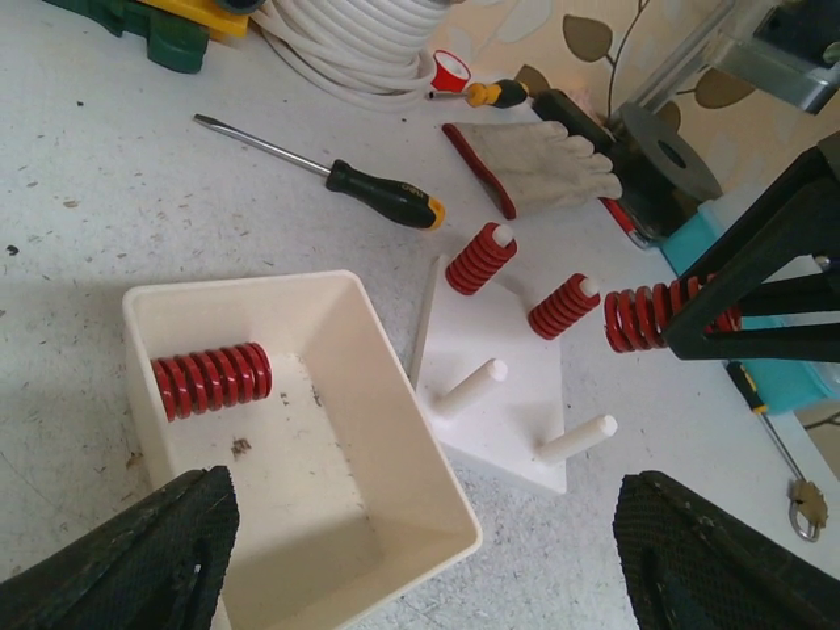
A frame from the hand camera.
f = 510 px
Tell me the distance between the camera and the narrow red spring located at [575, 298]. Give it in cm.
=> Around 38.2 cm
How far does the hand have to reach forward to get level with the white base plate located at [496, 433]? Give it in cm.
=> Around 19.8 cm
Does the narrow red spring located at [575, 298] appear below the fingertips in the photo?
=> No
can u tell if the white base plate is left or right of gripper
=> Right
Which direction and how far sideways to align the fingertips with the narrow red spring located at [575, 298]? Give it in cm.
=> Right by 10.6 cm
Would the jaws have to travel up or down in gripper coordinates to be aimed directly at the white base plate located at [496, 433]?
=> Down
